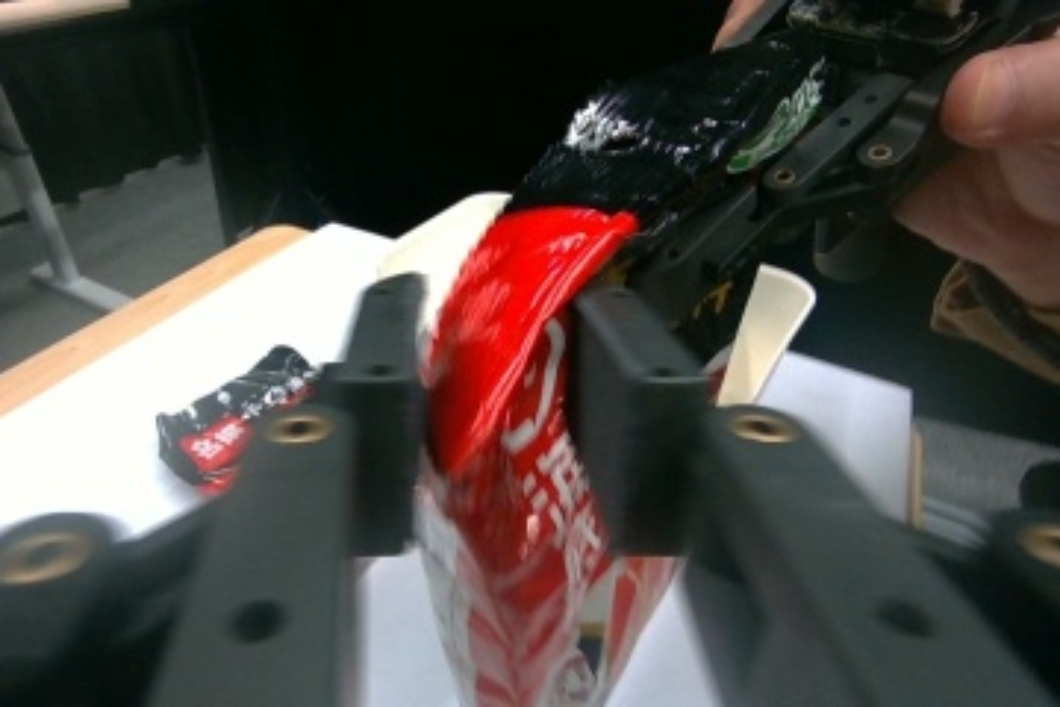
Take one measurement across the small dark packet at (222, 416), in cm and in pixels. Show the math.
Actual size ≈ 10.6 cm
Endpoints: (174, 472), (285, 346)
Size in the image = √((285 - 174)² + (472 - 346)²) = 168 px
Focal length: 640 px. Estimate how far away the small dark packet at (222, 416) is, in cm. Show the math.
Distance = focal length × actual size / size in the image = 640 × 10.6 / 168 = 40.4 cm
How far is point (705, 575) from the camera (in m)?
0.079
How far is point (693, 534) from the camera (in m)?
0.084
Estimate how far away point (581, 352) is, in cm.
10.0
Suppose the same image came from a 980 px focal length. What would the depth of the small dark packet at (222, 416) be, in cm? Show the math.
Distance = focal length × actual size / size in the image = 980 × 10.6 / 168 = 61.8 cm
